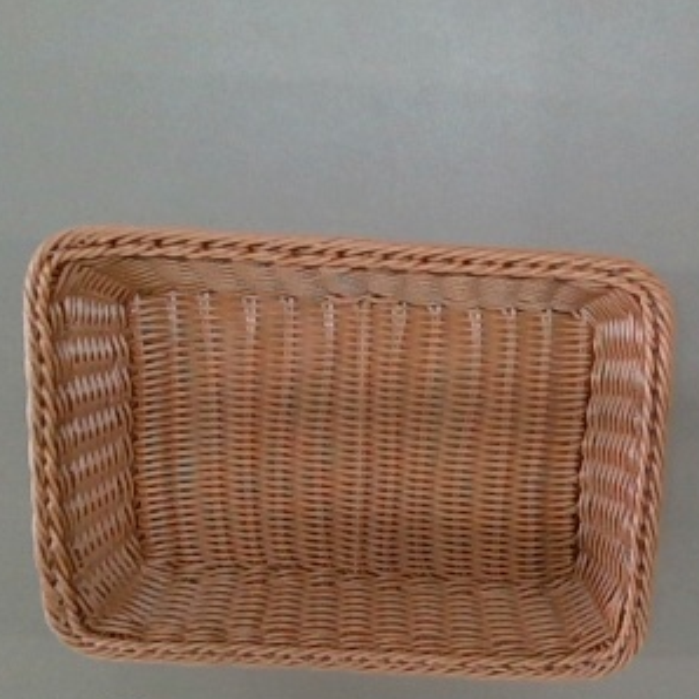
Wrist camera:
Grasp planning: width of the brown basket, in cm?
~23.4 cm.
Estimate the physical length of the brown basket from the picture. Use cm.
~33.6 cm.
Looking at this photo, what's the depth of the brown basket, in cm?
~54.3 cm.
